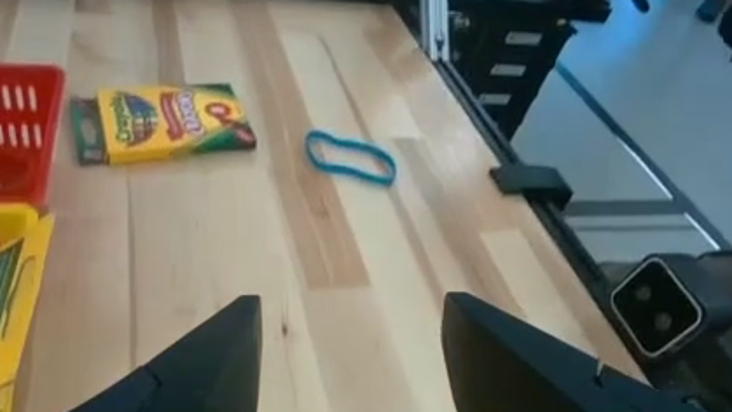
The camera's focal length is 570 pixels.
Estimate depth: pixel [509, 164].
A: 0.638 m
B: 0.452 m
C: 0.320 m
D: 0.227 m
B
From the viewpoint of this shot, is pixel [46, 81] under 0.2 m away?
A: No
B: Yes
A
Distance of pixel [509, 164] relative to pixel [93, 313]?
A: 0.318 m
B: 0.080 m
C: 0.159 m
A
